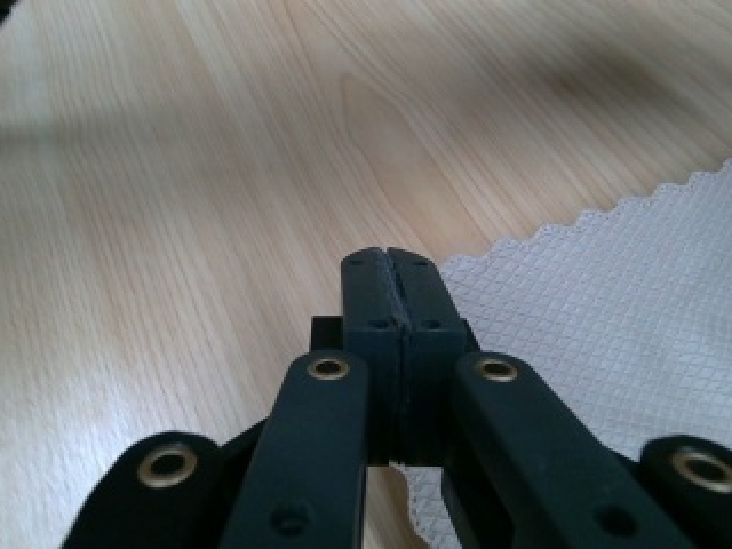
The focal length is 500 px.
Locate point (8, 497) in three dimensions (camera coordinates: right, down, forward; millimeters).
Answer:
(-80, 50, 106)

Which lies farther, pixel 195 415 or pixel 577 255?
pixel 577 255

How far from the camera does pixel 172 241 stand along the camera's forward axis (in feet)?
0.47

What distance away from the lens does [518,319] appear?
0.479ft

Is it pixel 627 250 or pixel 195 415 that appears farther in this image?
pixel 627 250

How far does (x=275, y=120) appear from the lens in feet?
0.57

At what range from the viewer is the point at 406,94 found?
0.19m

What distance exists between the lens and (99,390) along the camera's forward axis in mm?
120

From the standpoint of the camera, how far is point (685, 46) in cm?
22.6

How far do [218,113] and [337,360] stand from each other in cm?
12.9

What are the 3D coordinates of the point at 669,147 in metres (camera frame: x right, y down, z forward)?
(0.114, -0.048, 0.192)

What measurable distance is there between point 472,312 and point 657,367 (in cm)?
5.4

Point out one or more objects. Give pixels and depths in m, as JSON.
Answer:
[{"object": "cloth", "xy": [682, 298], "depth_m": 0.157}]

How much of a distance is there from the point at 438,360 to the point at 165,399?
77 mm

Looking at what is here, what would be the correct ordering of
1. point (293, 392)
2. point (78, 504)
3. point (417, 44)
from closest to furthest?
point (293, 392) < point (78, 504) < point (417, 44)

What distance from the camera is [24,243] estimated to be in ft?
0.45

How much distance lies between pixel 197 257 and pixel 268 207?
0.03 m

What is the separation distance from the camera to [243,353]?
0.13 metres
